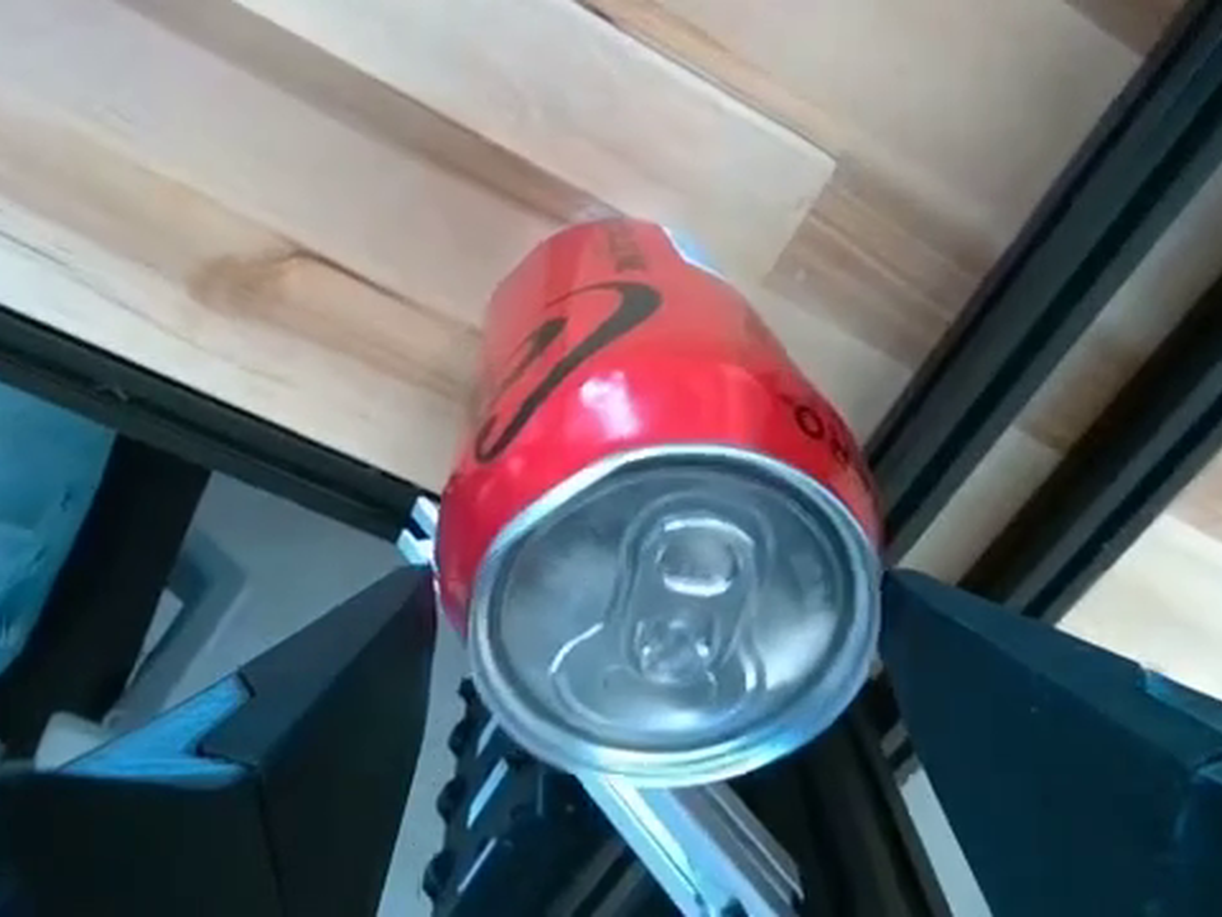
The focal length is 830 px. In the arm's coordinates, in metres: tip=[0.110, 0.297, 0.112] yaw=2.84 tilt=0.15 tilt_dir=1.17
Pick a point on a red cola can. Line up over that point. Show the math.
Red cola can: pixel (660, 571)
Where the gripper would land: (680, 601)
Gap right in the image: about -0.003 m
Gap up in the image: about 0.005 m
Image right, in the arm's axes = (cos(yaw), sin(yaw)) = (cos(2.84), sin(2.84)) = (-0.955, 0.297)
Image up, in the arm's axes = (-sin(yaw), cos(yaw)) = (-0.297, -0.955)
Move = gap right * image right + gap up * image up = -0.003 * (-0.955, 0.297) + 0.005 * (-0.297, -0.955) = (0.001, -0.006) m
New position = tip + move = (0.110, 0.297) + (0.001, -0.006) = (0.111, 0.291) m
Length of the move = sqrt(0.001^2 + (-0.006)^2) = 0.006 m
Lined up before the move (within 0.02 m)? 0.006 < 0.02, so yes
